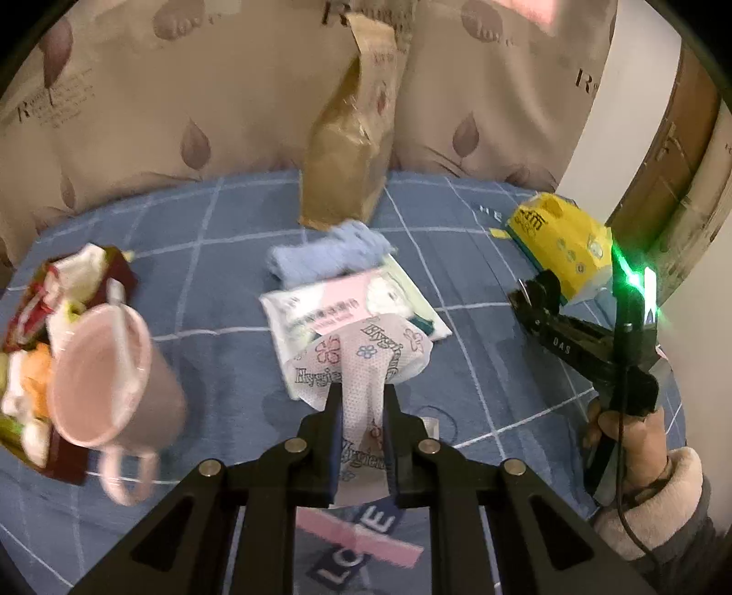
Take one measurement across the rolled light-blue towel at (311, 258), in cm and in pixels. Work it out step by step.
Physical size ≈ 11.2 cm
Edge pixels: (270, 271), (384, 237)
Size in pixels = √((384 − 270)² + (271 − 237)²) = 119 px
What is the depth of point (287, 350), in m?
0.20
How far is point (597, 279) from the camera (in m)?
0.26
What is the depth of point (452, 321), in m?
0.26
